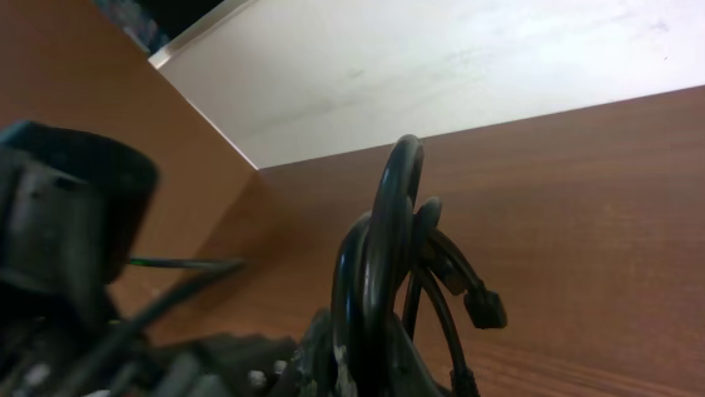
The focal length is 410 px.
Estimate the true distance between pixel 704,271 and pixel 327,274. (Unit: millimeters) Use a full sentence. distance from pixel 704,271 to pixel 327,274 is roughly 486 millimeters
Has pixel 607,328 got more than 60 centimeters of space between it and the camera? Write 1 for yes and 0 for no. 0
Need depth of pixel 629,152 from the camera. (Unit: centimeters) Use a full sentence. Along the camera's viewing axis, pixel 629,152 is 49.1 centimeters out.
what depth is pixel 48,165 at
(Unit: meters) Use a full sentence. Looking through the camera, pixel 48,165 is about 0.171 meters away.
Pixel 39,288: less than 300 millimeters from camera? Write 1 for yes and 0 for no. 1
